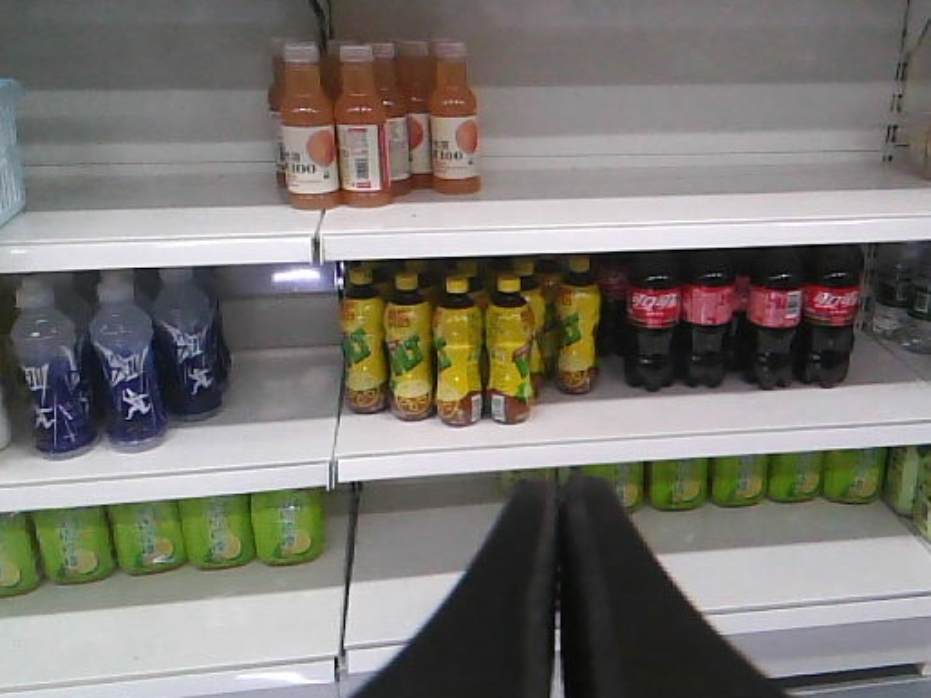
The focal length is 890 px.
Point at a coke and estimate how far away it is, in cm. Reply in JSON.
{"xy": [832, 295], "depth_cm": 129.0}
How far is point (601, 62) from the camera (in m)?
1.357
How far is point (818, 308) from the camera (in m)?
1.302
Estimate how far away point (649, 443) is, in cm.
120.5
